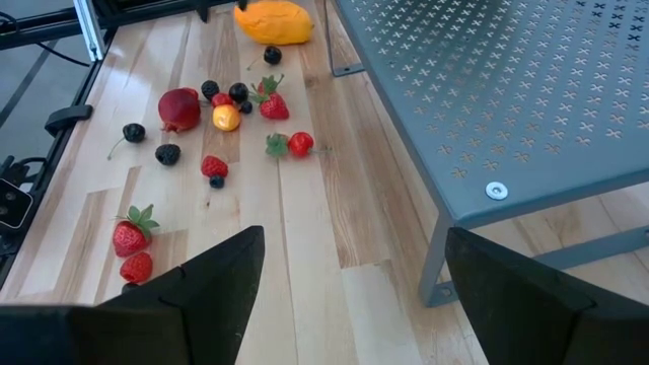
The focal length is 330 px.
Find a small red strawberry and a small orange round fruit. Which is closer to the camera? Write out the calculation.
Small red strawberry: at (136, 269), depth ≈ 28.5 cm
Small orange round fruit: at (226, 118), depth ≈ 38.1 cm
Depths: 28.5 < 38.1
Closer: small red strawberry
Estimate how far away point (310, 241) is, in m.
0.30
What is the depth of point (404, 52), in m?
0.22
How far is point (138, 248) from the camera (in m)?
0.30
